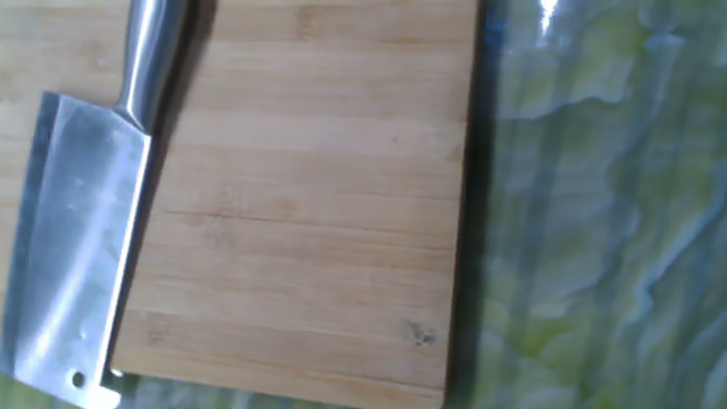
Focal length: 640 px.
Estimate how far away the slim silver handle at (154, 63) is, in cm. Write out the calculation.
Actual size ≈ 2.5 cm
Opposite edges: (126, 58), (171, 67)
Apparent size = √((171 − 126)² + (67 − 58)²) = 46 px
Distance = focal length × actual size / apparent size = 640 × 2.5 / 46 = 34.8 cm
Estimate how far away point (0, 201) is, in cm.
41.4
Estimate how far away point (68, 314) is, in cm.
39.9
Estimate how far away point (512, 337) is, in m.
0.344
